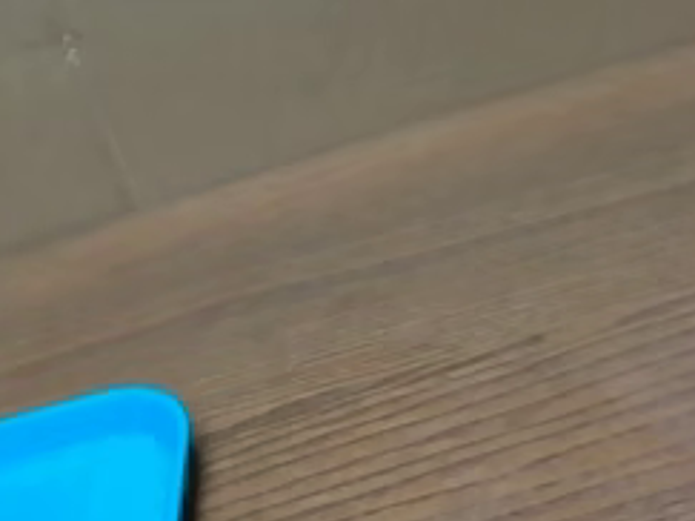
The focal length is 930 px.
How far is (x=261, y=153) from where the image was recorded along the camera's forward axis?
63.2 centimetres

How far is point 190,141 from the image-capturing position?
627 millimetres

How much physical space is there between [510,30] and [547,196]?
0.497ft

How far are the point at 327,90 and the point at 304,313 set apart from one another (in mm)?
196

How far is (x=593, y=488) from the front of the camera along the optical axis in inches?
13.00

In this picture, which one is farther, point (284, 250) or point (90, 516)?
point (284, 250)

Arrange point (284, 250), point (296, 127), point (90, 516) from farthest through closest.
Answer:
point (296, 127) > point (284, 250) > point (90, 516)

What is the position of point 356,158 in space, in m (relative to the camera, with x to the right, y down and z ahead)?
(0.005, -0.067, 0.608)

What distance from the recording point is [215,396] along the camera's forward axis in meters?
0.438

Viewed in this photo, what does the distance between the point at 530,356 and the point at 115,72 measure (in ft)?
1.143

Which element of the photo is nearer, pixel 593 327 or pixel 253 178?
pixel 593 327

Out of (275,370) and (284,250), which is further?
(284,250)

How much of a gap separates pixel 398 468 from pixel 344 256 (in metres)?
0.167

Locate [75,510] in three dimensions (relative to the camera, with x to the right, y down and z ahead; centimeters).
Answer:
(-11.5, 10.4, 39.3)

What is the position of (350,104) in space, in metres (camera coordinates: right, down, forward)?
(0.001, -0.105, 0.618)

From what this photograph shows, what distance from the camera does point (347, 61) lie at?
23.74 inches

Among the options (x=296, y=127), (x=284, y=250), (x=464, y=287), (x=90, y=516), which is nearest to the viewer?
(x=90, y=516)

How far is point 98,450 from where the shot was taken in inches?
16.36

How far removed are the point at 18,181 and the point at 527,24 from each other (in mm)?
363

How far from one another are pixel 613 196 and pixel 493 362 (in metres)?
0.131

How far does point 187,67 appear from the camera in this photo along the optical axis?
601 millimetres

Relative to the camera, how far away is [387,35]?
1.953 feet

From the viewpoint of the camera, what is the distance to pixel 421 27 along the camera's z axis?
59.3cm
